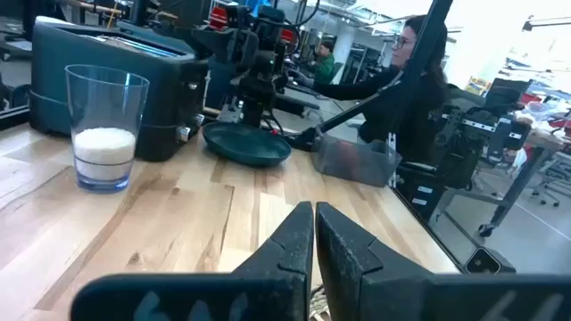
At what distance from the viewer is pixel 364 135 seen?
32.31 inches

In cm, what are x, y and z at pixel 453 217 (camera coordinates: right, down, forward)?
(192.0, 62.8, 332.7)

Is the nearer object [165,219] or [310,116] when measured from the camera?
[165,219]

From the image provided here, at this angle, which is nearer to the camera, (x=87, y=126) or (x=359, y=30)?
(x=87, y=126)

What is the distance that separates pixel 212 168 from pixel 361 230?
0.475m

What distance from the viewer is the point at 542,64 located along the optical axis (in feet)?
11.699

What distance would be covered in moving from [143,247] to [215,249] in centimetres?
7.6

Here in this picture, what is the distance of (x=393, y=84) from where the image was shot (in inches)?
29.70

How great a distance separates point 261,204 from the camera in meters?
0.458

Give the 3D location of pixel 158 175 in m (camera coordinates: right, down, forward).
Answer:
(-0.201, 0.019, 0.447)

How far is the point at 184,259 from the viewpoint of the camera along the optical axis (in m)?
0.307

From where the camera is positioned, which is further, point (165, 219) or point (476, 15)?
point (476, 15)

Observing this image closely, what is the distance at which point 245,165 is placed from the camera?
0.579 m

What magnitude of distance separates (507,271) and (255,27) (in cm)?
60.1

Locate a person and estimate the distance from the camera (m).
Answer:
(416,81), 0.737 m

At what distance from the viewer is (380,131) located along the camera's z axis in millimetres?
801

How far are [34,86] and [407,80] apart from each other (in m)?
0.761

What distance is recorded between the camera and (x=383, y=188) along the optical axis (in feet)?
2.268
